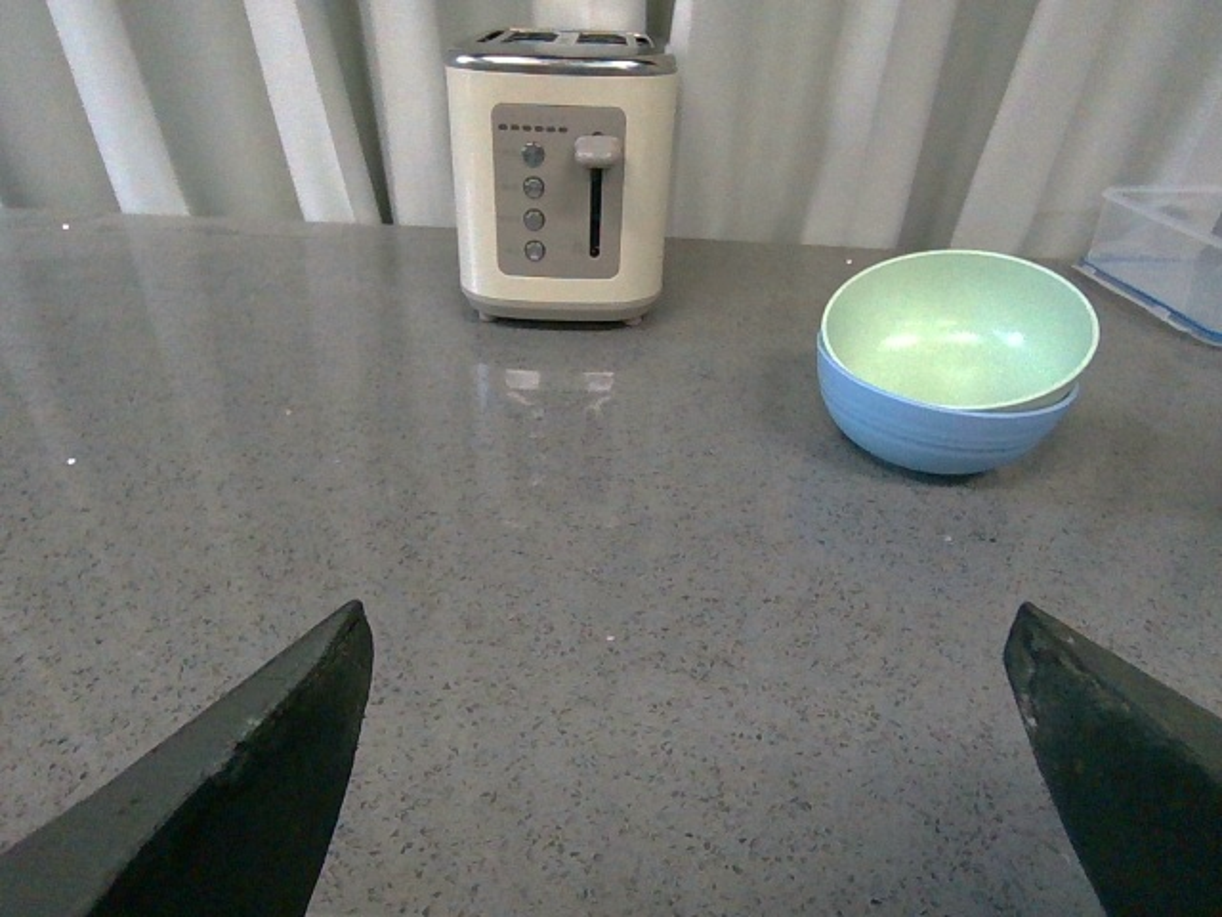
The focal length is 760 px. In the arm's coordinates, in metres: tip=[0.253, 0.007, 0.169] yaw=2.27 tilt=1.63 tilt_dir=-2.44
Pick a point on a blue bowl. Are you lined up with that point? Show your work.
Blue bowl: pixel (909, 434)
Spot straight below the gripper: below the picture
Gap right in the picture ≈ 0.139 m
Gap up in the picture ≈ 0.259 m
Picture right, in the arm's axes = (cos(yaw), sin(yaw)) = (cos(2.27), sin(2.27)) = (-0.644, 0.765)
Picture up, in the arm's axes = (-sin(yaw), cos(yaw)) = (-0.765, -0.644)
Move = gap right * picture right + gap up * picture up = 0.139 * (-0.644, 0.765) + 0.259 * (-0.765, -0.644) = (-0.288, -0.060) m
New position = tip + move = (0.253, 0.007) + (-0.288, -0.060) = (-0.035, -0.053) m
Distance to move = sqrt((-0.288)^2 + (-0.060)^2) = 0.294 m
Lined up (within 0.02 m)? 0.294 >= 0.02, so no
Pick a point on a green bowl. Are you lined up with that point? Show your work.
Green bowl: pixel (948, 329)
Spot straight below the gripper: below the picture
Gap right in the picture ≈ 0.196 m
Gap up in the picture ≈ 0.365 m
Picture right, in the arm's axes = (cos(yaw), sin(yaw)) = (cos(2.27), sin(2.27)) = (-0.644, 0.765)
Picture up, in the arm's axes = (-sin(yaw), cos(yaw)) = (-0.765, -0.644)
Move = gap right * picture right + gap up * picture up = 0.196 * (-0.644, 0.765) + 0.365 * (-0.765, -0.644) = (-0.405, -0.085) m
New position = tip + move = (0.253, 0.007) + (-0.405, -0.085) = (-0.152, -0.078) m
Distance to move = sqrt((-0.405)^2 + (-0.085)^2) = 0.414 m
Lined up (within 0.02 m)? 0.414 >= 0.02, so no
